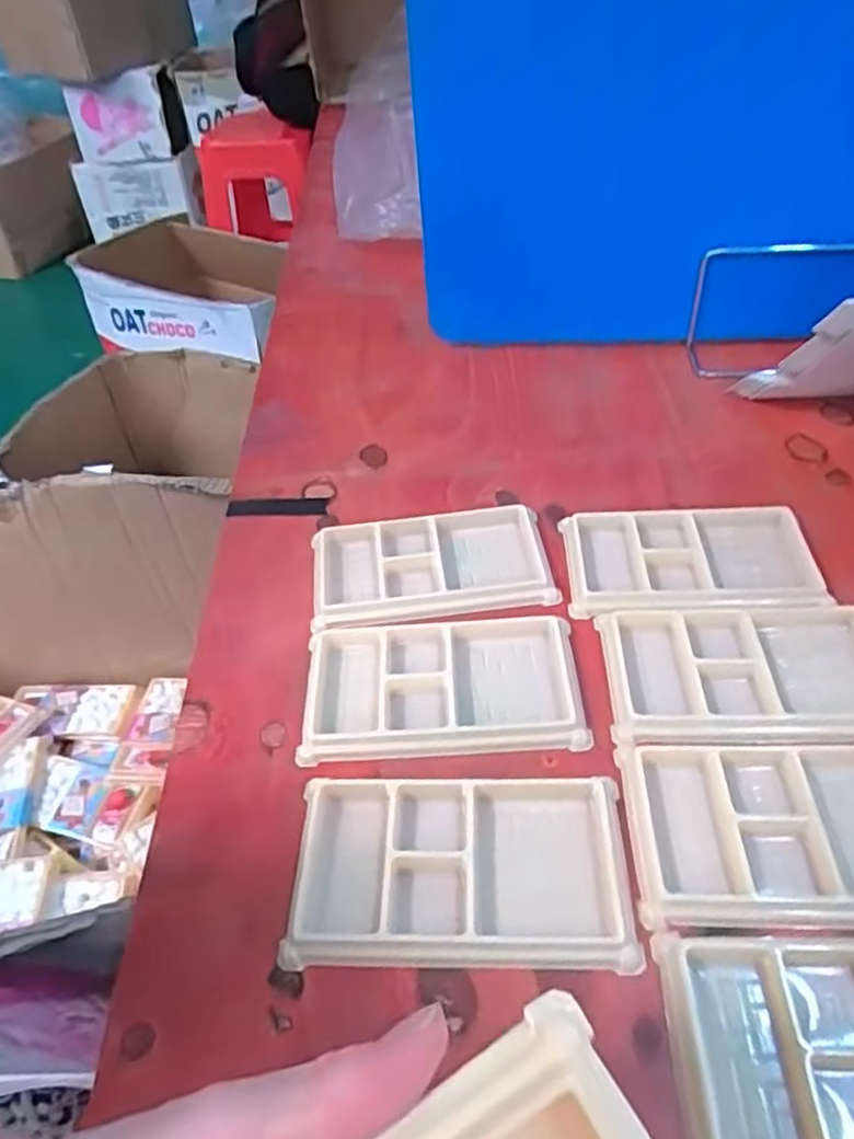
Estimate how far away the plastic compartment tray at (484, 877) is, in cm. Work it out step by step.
Opposite edges: (295, 879), (630, 883)
Real span ≈ 13.8 cm
Span in the image = √((630 - 295)² + (883 - 879)²) = 335 px
Focal length ≈ 750 px
Depth = focal length · real span / span in the image = 750 · 13.8 / 335 = 30.9 cm
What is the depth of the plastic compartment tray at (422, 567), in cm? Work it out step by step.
Opposite edges: (314, 579), (547, 554)
Real span ≈ 13.8 cm
Span in the image = √((547 - 314)² + (579 - 554)²) = 234 px
Depth = focal length · real span / span in the image = 750 · 13.8 / 234 = 44.2 cm
